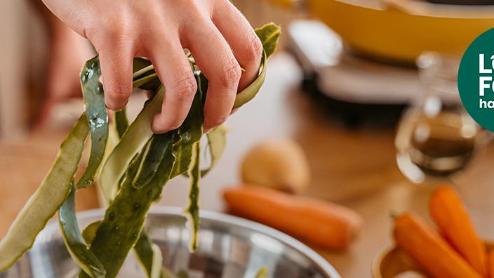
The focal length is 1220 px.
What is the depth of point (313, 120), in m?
1.45
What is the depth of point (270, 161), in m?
1.20
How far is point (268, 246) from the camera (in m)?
0.96
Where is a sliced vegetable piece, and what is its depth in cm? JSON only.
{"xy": [121, 230], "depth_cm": 79.9}
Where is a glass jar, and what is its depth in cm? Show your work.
Location: (436, 125)
Edges: (435, 177), (440, 55)
Span in pixels = √((440 - 435)² + (177 - 55)²) = 122 px
Actual span ≈ 12.6 cm
Depth = focal length · actual span / span in pixels = 1220 · 12.6 / 122 = 126.0 cm
